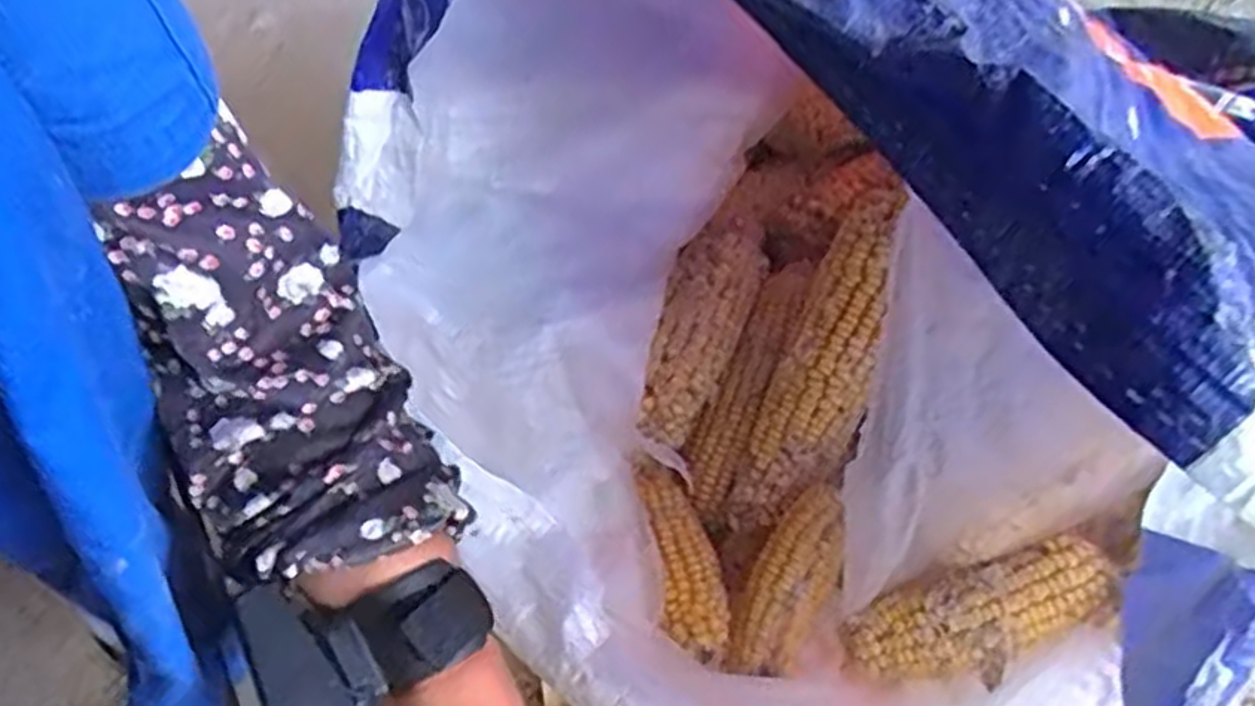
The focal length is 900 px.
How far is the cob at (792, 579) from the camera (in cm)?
50.5
